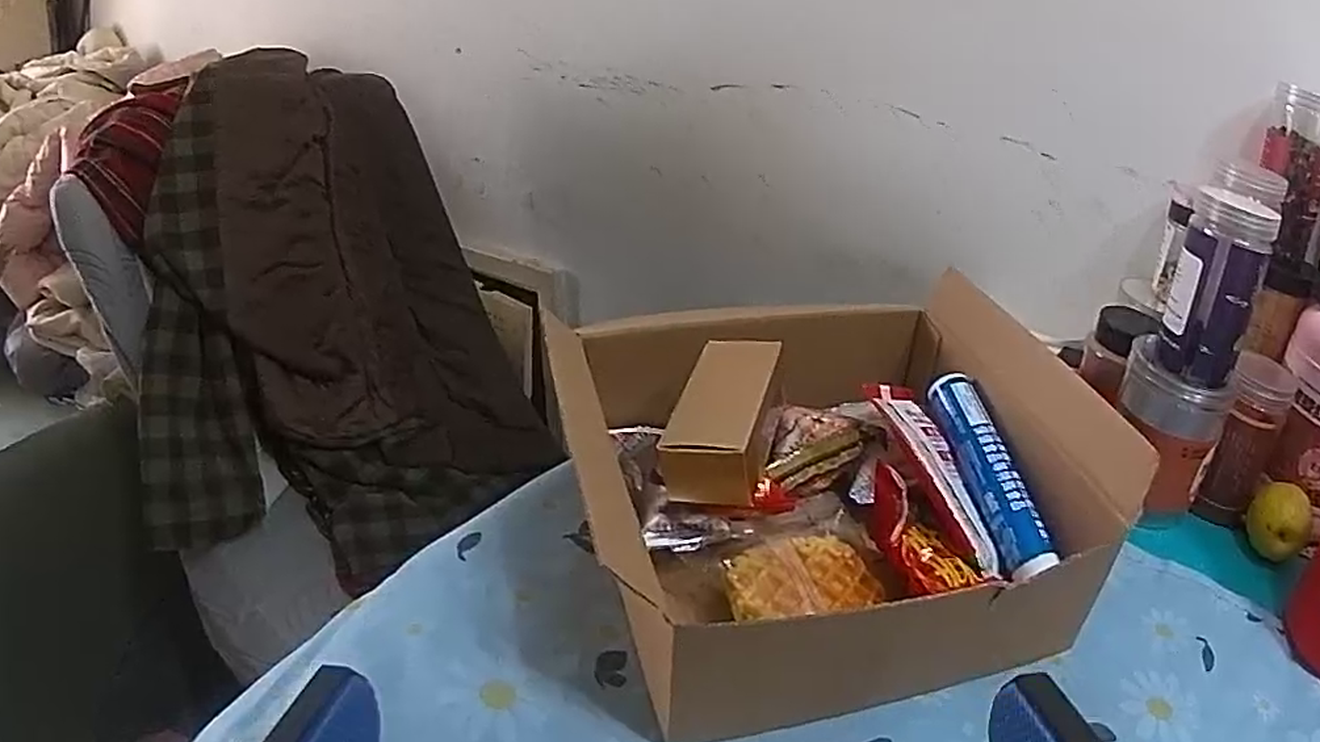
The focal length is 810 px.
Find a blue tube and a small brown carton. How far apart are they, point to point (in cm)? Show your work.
Blue tube: pixel (990, 472), depth: about 43.3 cm
Small brown carton: pixel (717, 420), depth: about 40.1 cm
Gap across the image: about 16.0 cm
Depth gap = 43.3 - 40.1 = 3.2 cm
Total distance = sqrt(gap across the image^2 + depth gap^2) = sqrt(16.0^2 + 3.2^2) = 16.3 cm
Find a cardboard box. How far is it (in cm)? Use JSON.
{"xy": [851, 650], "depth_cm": 32.8}
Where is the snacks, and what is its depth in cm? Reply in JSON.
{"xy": [851, 516], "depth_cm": 45.4}
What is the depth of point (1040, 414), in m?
0.420
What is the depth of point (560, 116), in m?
0.935
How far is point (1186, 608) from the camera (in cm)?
41.5
